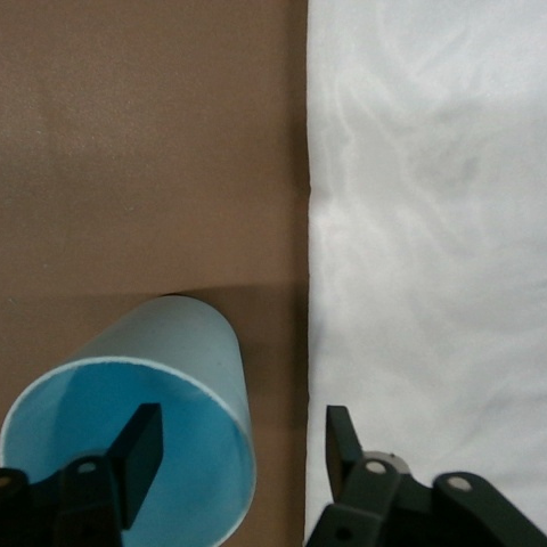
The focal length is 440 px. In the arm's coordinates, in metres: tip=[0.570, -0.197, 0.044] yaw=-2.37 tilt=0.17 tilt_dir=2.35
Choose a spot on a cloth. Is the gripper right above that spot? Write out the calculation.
Cloth: pixel (470, 122)
Going straight down, the gripper lands at: (242, 445)
Offset right in the image ≈ 0.091 m
Offset up in the image ≈ 0.115 m
Image right, in the arm's axes = (cos(yaw), sin(yaw)) = (cos(-2.37), sin(-2.37)) = (-0.717, -0.697)
Image up, in the arm's axes = (-sin(yaw), cos(yaw)) = (0.697, -0.717)
Move = offset right * image right + offset up * image up = 0.091 * (-0.717, -0.697) + 0.115 * (0.697, -0.717) = (0.015, -0.146) m
New position = tip + move = (0.570, -0.197) + (0.015, -0.146) = (0.585, -0.343) m
Distance to move = sqrt(0.015^2 + (-0.146)^2) = 0.147 m
Lined up (within 0.02 m)? 0.147 >= 0.02, so no
